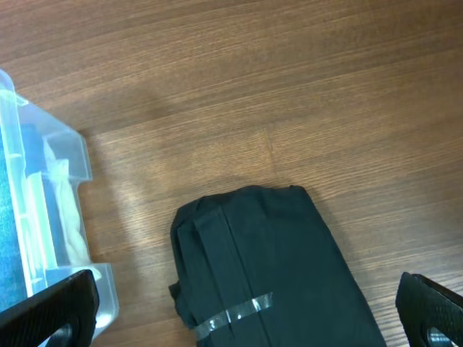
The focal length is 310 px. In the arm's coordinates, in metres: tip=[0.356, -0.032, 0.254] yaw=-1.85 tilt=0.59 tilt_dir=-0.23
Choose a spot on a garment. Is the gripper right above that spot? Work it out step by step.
Garment: at (254, 246)
Spot straight below the gripper: (263, 242)
Offset right in the image ≈ -0.008 m
Offset up in the image ≈ -0.004 m
Image right, in the arm's axes = (cos(yaw), sin(yaw)) = (cos(-1.85), sin(-1.85)) = (-0.276, -0.961)
Image up, in the arm's axes = (-sin(yaw), cos(yaw)) = (0.961, -0.276)
Move = offset right × image right + offset up × image up = -0.008 × (-0.276, -0.961) + (-0.004) × (0.961, -0.276) = (-0.002, 0.009) m
Target = tip + move = (0.356, -0.032) + (-0.002, 0.009) = (0.354, -0.023) m
Distance to move = √((-0.002)² + 0.009²) = 0.009 m
Lined up (within 0.02 m)? 0.009 < 0.02, so yes
